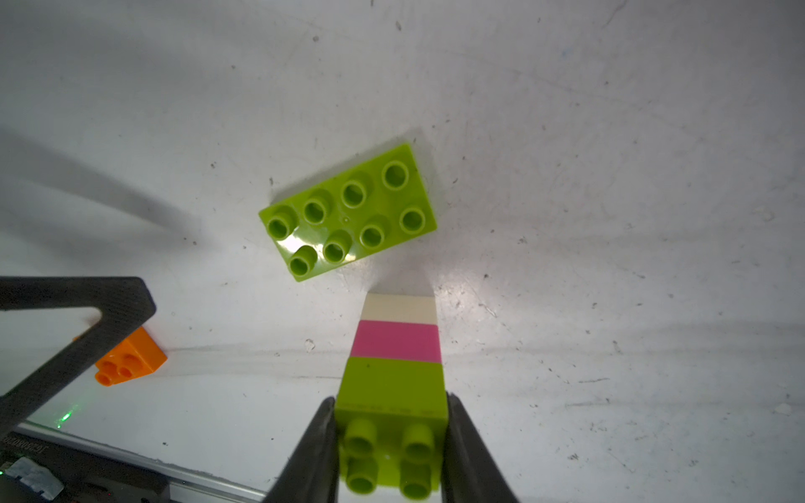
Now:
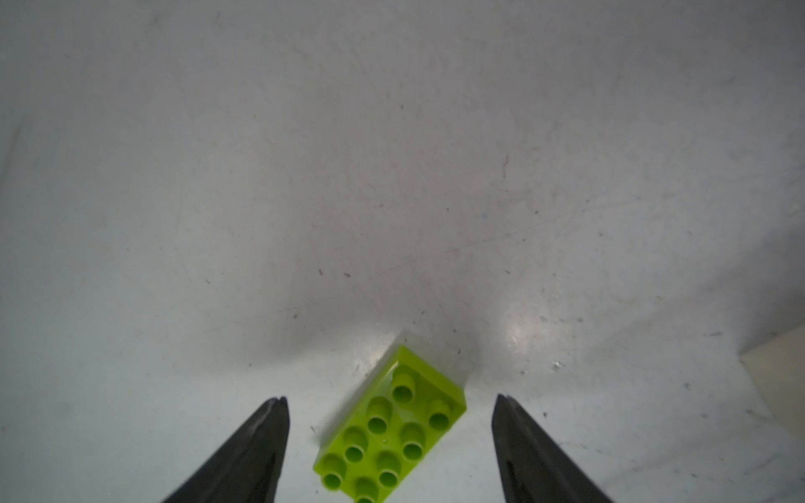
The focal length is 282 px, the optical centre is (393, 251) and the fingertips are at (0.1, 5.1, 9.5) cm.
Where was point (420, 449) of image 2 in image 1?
[379, 240]
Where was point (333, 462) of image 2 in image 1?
[285, 215]
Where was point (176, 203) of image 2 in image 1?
out of view
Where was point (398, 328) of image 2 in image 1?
[414, 123]
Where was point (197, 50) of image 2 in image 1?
out of view
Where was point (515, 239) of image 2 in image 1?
[571, 98]
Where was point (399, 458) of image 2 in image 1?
[353, 240]
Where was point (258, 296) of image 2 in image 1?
out of view
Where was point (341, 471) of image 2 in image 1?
[291, 224]
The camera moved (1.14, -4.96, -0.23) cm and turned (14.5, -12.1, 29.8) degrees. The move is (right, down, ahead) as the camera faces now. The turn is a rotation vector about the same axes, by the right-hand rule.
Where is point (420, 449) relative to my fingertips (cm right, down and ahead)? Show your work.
Match in image 1: (379, 240)
Lens distortion: small, but non-square pixels can throw off triangulation
Depth by eye ≈ 10.7 cm
Right of the camera ≈ 1.0 cm
Down from the camera ≈ 7.0 cm
Offset = (right, down, depth) − fingertips = (1.0, 7.0, 10.7) − (0.1, 5.1, 9.5) = (0.9, 1.9, 1.2) cm
Would closing now pinch that exact spot? no
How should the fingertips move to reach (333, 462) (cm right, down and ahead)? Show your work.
Match in image 1: (285, 215)
Lens distortion: small, but non-square pixels can throw off triangulation
Depth by eye ≈ 11.5 cm
Right of the camera ≈ -2.4 cm
Down from the camera ≈ 8.1 cm
Offset = (right, down, depth) − fingertips = (-2.4, 8.1, 11.5) − (0.1, 5.1, 9.5) = (-2.5, 3.0, 2.0) cm
Would closing now pinch that exact spot? no
